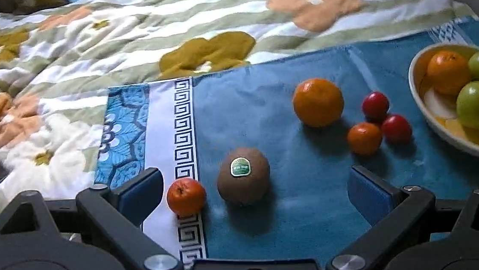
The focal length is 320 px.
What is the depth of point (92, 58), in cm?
88.1
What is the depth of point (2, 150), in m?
0.647
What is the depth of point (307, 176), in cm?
31.9
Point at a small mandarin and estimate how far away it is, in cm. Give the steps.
Location: (365, 137)
Opposite edges: (361, 155), (367, 122)
Size in pixels = sqrt((367 - 361)^2 + (155 - 122)^2) = 34 px
True size: about 3.5 cm
Distance = focal length * true size / size in pixels = 320 * 3.5 / 34 = 32.9 cm
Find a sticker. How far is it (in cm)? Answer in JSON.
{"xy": [240, 167], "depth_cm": 29.1}
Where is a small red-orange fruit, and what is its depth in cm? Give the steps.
Location: (185, 196)
Opposite edges: (182, 177), (190, 217)
Size in pixels = sqrt((190 - 182)^2 + (217 - 177)^2) = 41 px
True size: about 3.9 cm
Distance = focal length * true size / size in pixels = 320 * 3.9 / 41 = 30.4 cm
